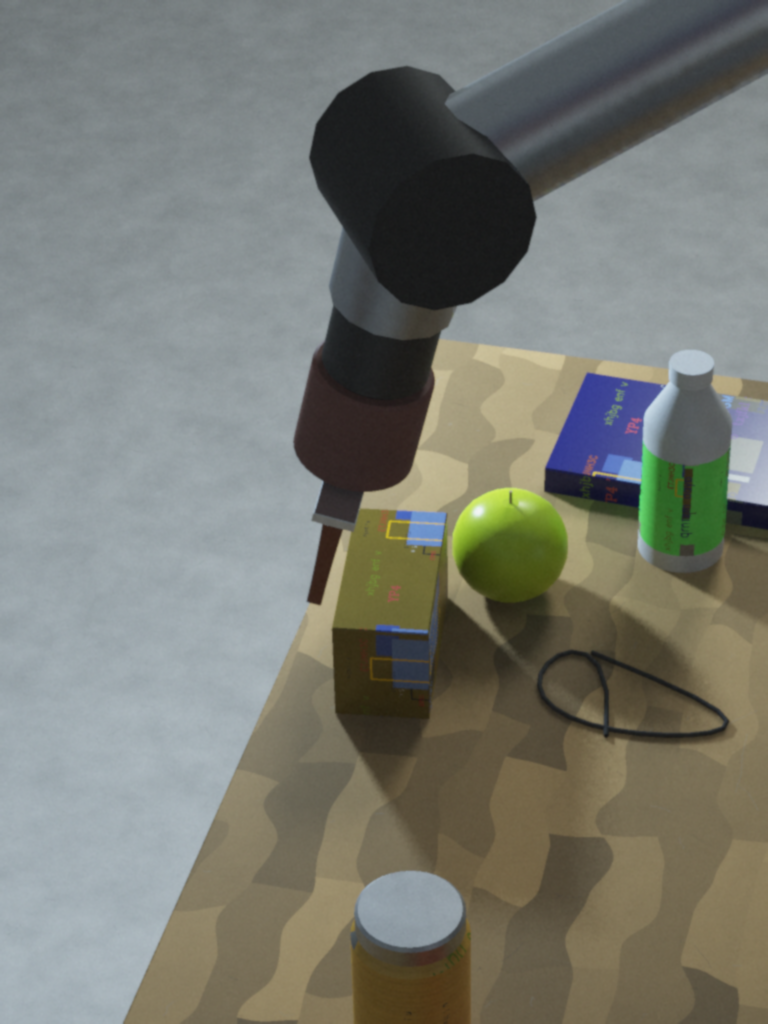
**Question:** Along the optical axis, what's the offset from the point at (376,298) to the box at pixel (391,614)?
**Answer:** 43 centimetres

**Question:** From where the camera stands, is the bottle at pixel (685,469) or the jar at pixel (411,952) closer?
**Answer:** the jar

**Question:** Guess how far the point at (388,698) is from the lens.
**Answer:** 177 centimetres

